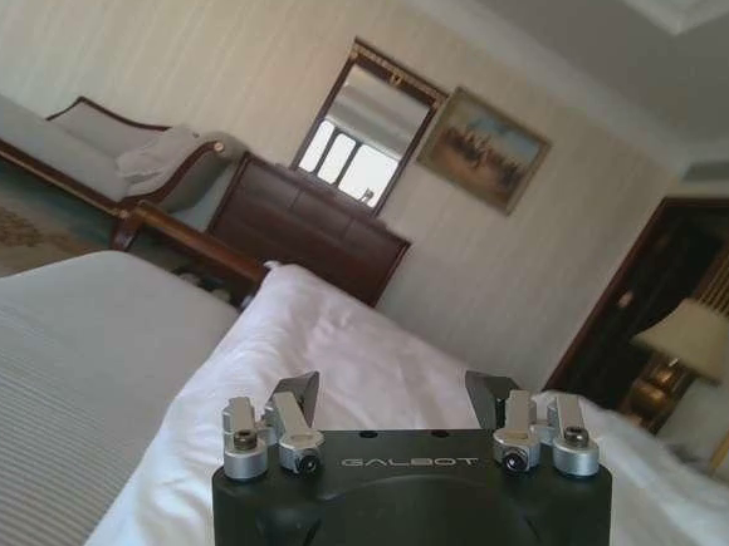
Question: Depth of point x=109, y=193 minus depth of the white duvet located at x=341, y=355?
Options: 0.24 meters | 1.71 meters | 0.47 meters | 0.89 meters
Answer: 1.71 meters

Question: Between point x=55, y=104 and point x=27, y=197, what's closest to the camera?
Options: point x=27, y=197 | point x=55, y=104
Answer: point x=27, y=197

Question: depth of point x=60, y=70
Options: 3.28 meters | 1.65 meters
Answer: 3.28 meters

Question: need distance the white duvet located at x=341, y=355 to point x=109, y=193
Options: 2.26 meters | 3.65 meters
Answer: 2.26 meters

